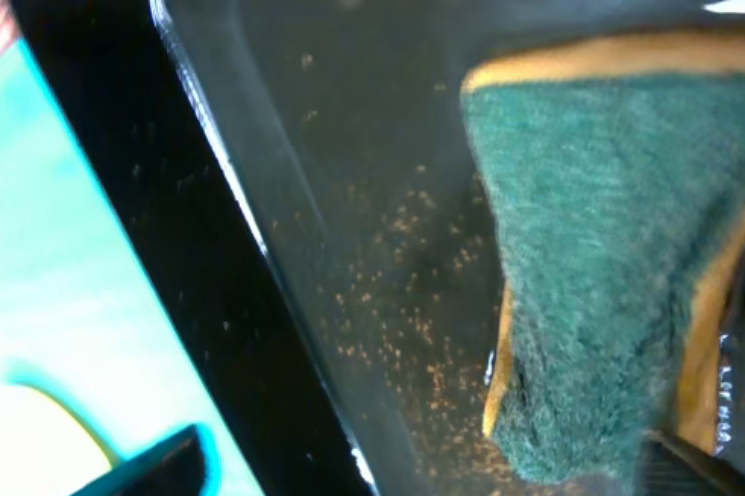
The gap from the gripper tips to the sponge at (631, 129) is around three inches.
